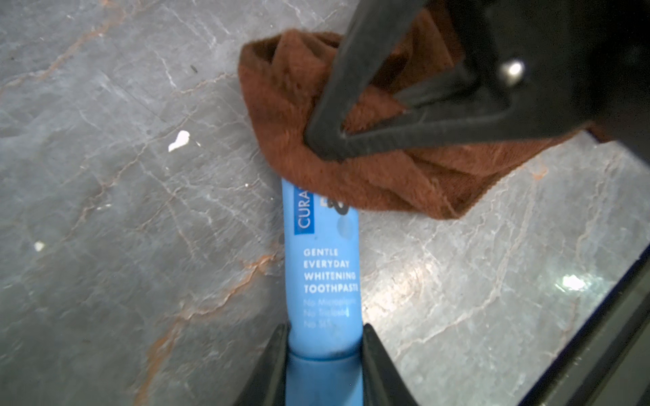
[request] distance camera the blue toothpaste tube at (x=322, y=267)
Use centimeters.
[reply] 8.3
[request] Give me the range from the camera to the brown cloth at (x=368, y=176). Use centimeters.
[reply] 9.3
[request] From where this photo was taken, how far away is the spot at (x=144, y=379)? Use centimeters.
[reply] 8.8
[request] Estimate the camera's range to the spot at (x=92, y=319). Use centimeters.
[reply] 8.9
[request] distance camera the spot at (x=90, y=300)
Use centimeters.
[reply] 9.0
[request] I want to know how far the spot at (x=220, y=320) is from the camera. Use centimeters.
[reply] 9.6
